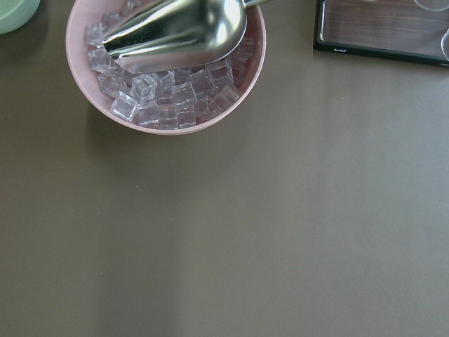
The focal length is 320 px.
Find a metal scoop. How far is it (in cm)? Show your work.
Location: (183, 31)
Opposite edges: (103, 42), (246, 23)
Size in the image = sqrt((246 - 103)^2 + (42 - 23)^2) = 144 px
True size ≈ 15.0 cm
Distance from the camera = focal length * true size / size in the image = 320 * 15.0 / 144 = 33.3 cm
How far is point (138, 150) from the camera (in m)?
0.403
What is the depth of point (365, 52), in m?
0.431
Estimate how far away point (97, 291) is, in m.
0.377
